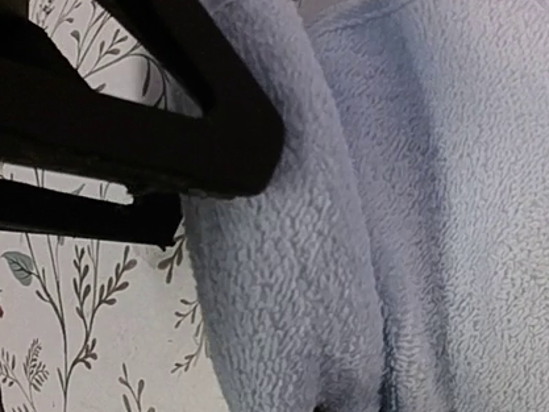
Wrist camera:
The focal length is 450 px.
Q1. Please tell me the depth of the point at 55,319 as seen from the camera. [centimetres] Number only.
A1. 17.4

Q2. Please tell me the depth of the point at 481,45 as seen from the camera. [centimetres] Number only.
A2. 10.6

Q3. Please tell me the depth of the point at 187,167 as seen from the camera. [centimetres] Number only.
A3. 6.7

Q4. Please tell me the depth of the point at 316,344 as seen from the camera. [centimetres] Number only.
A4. 9.1

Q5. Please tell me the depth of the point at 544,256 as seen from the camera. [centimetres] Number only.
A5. 9.5

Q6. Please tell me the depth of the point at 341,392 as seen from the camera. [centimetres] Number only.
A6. 9.6

